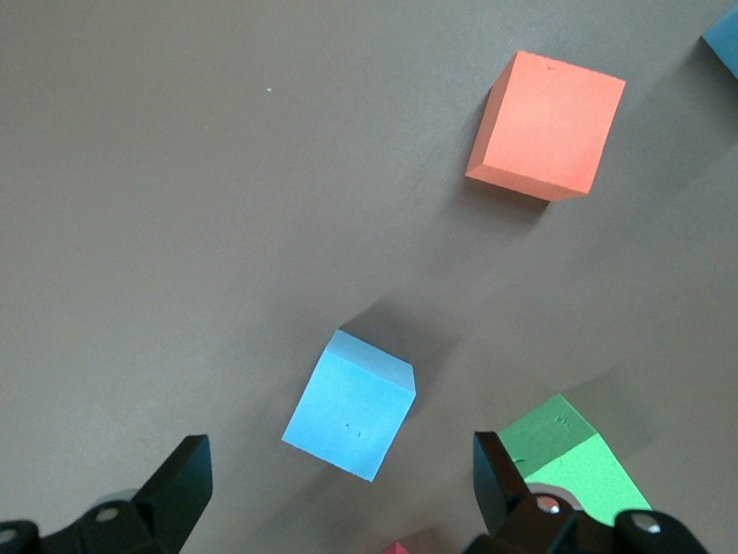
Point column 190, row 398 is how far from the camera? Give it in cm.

32.3

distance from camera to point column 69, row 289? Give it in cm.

32.0

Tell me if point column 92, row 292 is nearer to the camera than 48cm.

Yes

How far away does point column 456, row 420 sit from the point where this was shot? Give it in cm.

31.5

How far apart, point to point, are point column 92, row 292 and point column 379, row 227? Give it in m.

0.212

